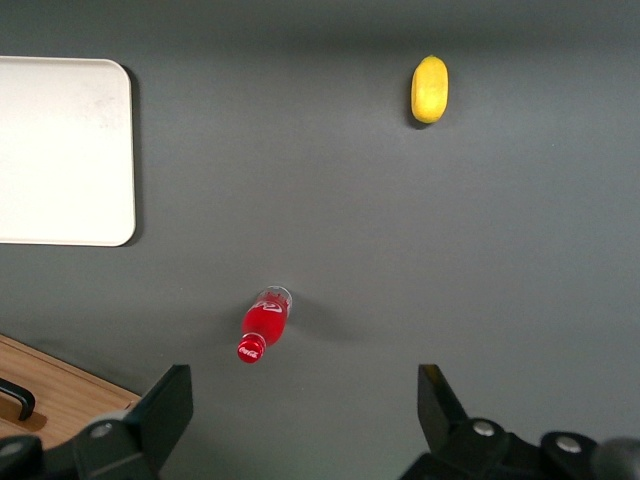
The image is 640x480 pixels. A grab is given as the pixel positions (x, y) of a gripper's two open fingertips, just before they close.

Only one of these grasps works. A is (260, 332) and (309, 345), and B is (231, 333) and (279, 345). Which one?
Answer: B

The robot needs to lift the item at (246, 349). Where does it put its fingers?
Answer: [[229, 334], [280, 342]]

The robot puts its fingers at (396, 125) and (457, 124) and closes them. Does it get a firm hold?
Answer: No

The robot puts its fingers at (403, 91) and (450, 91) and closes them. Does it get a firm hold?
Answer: Yes

